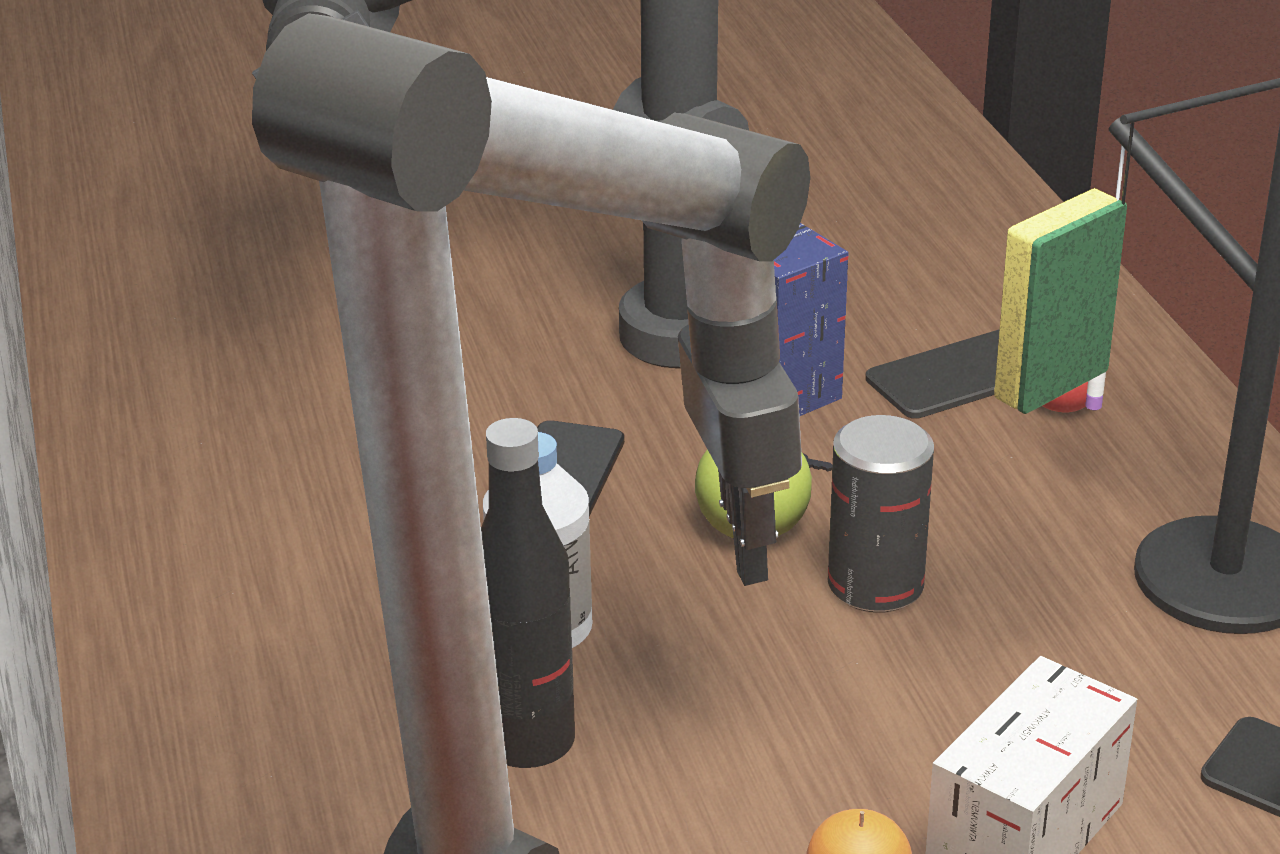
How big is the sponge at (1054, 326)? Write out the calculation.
Real span ≈ 12.0 cm
Opposite edges: (1046, 402), (1069, 200)
Span in the image = √((1069 - 1046)² + (402 - 200)²) = 203 px
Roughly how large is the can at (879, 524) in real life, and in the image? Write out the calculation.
Real span ≈ 13.3 cm
Opposite edges: (875, 611), (885, 415)
Span in the image = √((885 - 875)² + (611 - 415)²) = 196 px
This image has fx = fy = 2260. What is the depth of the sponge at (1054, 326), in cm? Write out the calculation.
Distance from the camera = focal length · real span / span in the image = 2260 · 12.0 / 203 = 133.6 cm
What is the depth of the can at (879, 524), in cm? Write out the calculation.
Distance from the camera = focal length · real span / span in the image = 2260 · 13.3 / 196 = 153.4 cm
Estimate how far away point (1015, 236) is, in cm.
125.9
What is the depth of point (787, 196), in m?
1.200
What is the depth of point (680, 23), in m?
1.649
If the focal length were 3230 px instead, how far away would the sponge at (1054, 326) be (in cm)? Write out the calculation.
Distance from the camera = focal length · real span / span in the image = 3230 · 12.0 / 203 = 190.9 cm
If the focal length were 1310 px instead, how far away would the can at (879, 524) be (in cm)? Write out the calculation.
Distance from the camera = focal length · real span / span in the image = 1310 · 13.3 / 196 = 88.9 cm
